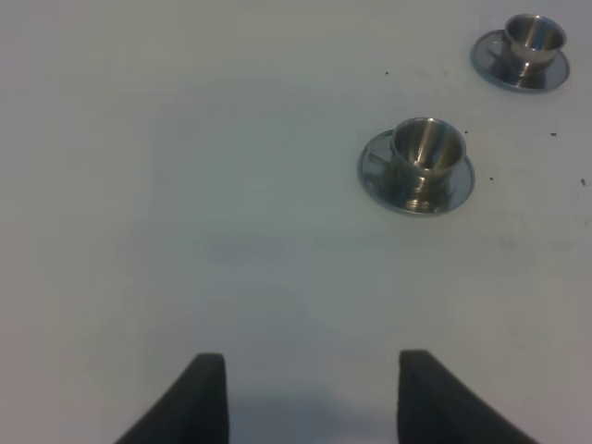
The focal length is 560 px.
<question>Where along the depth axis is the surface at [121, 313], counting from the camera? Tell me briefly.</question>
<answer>I'd say 32.7 centimetres.</answer>
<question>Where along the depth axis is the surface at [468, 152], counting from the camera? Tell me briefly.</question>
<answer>I'd say 43.8 centimetres.</answer>
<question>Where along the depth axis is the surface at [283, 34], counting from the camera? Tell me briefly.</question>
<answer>I'd say 51.7 centimetres.</answer>
